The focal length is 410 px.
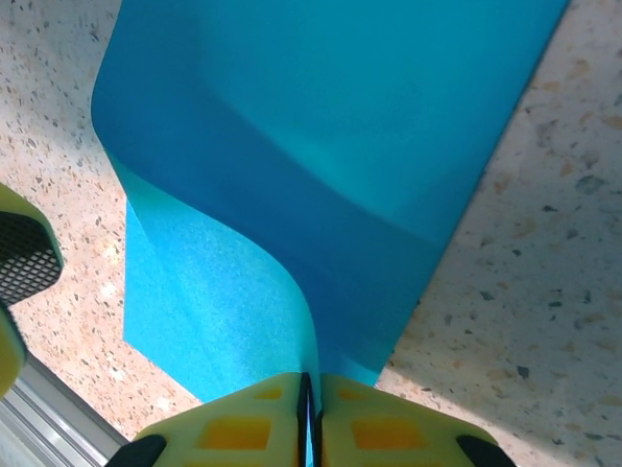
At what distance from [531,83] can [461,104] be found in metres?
0.011

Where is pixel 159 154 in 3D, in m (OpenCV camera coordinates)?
(-0.043, -0.023, 0.116)

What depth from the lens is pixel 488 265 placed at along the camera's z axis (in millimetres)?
81

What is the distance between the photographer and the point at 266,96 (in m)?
0.093

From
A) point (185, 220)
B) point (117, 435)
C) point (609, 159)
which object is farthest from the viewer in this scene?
point (117, 435)

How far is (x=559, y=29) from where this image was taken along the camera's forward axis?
6.4cm

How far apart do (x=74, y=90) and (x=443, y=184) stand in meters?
0.116

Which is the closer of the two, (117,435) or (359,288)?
(359,288)

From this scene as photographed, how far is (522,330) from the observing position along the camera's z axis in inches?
3.21

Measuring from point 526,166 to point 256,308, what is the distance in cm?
7.8

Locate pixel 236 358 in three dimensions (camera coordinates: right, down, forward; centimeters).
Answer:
(-2.4, 4.0, 12.9)

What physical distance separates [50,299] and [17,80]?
96mm

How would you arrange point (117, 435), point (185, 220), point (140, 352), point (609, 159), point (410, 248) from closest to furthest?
1. point (609, 159)
2. point (410, 248)
3. point (185, 220)
4. point (140, 352)
5. point (117, 435)

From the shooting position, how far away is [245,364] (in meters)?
0.128

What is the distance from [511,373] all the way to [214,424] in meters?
0.061

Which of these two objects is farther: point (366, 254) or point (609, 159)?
point (366, 254)

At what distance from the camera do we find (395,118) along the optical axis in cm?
8.0

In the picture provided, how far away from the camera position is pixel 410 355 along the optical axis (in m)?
0.097

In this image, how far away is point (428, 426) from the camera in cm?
6.4

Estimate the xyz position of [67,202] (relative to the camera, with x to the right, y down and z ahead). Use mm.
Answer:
(-91, -12, 151)

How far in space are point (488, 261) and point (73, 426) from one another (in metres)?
0.250

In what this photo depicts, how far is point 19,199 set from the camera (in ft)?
0.262

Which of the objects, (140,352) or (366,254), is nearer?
(366,254)
